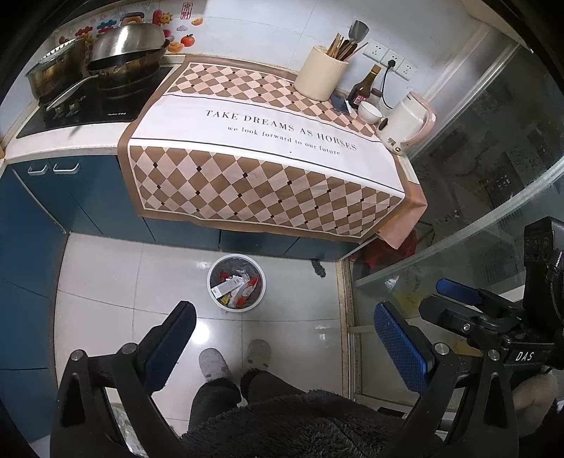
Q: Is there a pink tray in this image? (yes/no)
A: No
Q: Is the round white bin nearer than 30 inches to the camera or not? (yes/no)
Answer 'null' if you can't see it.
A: No
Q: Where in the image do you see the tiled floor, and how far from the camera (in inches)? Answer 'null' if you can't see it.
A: [106, 275], 34.4 inches
